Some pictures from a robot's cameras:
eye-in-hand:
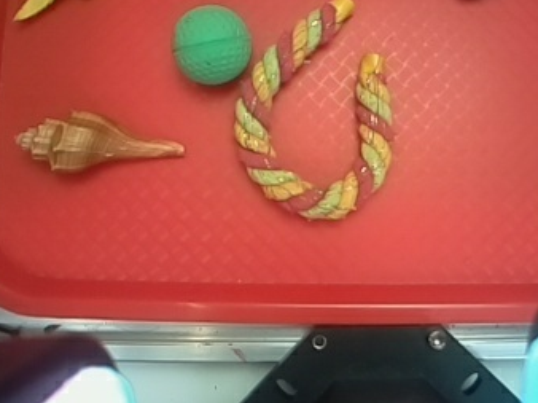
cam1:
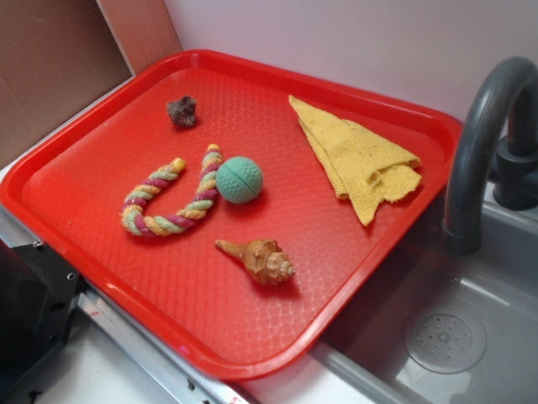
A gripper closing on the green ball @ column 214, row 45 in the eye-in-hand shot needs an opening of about 3.7 centimeters.
